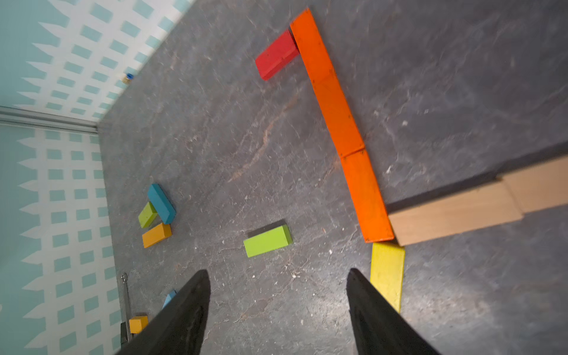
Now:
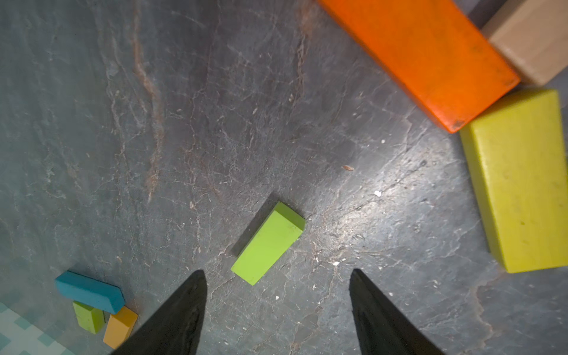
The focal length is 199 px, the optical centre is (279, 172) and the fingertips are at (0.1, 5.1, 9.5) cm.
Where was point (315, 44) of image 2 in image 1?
[335, 173]
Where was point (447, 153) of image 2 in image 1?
[365, 253]
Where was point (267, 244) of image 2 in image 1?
[267, 240]
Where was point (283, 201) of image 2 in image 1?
[288, 225]
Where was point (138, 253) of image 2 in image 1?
[202, 201]
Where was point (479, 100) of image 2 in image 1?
[377, 236]
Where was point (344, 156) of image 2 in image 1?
[324, 224]
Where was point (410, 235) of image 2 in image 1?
[335, 284]
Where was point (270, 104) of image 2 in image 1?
[307, 181]
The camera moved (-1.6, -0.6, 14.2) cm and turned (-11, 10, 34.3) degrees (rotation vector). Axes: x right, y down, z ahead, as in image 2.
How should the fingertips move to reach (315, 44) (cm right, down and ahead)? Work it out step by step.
Same point in image 1: (335, 173)
Lens distortion: small, but non-square pixels can throw off triangulation
Depth ~ 10.9 cm
Right of the camera ~ 2.0 cm
Down from the camera ~ -6.5 cm
From the fingertips = (right, down, depth) - fingertips = (2.0, -6.5, 10.9) - (0.1, 5.1, 9.5) = (1.9, -11.6, 1.4) cm
If I closed now, would that point be between the fingertips? no
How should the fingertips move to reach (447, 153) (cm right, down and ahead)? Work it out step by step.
Same point in image 1: (365, 253)
Lens distortion: small
Corrected for the turn = (365, 253) rotated by (11, -10, -34.3) degrees = (343, 164)
Disparity in x = 343 - 447 = -104 px
Pixels from centre = 343 - 279 = 64 px
Depth = (focal length * move right - pixels from centre * move ahead) / disparity = (199 * (-1.6) - 64 * 14.2) / (-104) = (-318.4 - 908.8) / (-104) = -1227.2 / (-104) = 11.8 cm
Right of the camera = (x - centre x) * depth / focal length = (447 - 279) * 11.8 / 199 = 10.0 cm
Down from the camera = (y - centre y) * depth / focal length = (153 - 172) * 11.8 / 199 = -1.1 cm
From the fingertips = (right, down, depth) - fingertips = (10.0, -1.1, 11.8) - (0.1, 5.1, 9.5) = (9.9, -6.2, 2.3) cm
If I closed now, would that point be between the fingertips? no
